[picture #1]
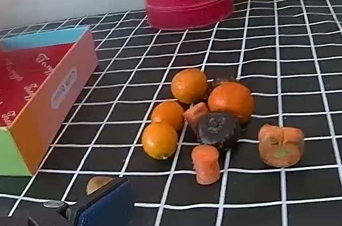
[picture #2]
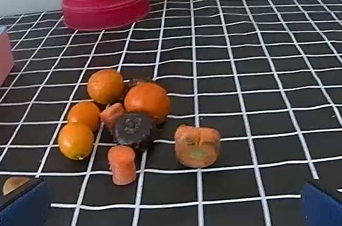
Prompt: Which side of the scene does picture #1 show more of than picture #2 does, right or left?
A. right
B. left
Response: B

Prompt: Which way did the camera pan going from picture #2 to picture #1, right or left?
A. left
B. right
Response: A

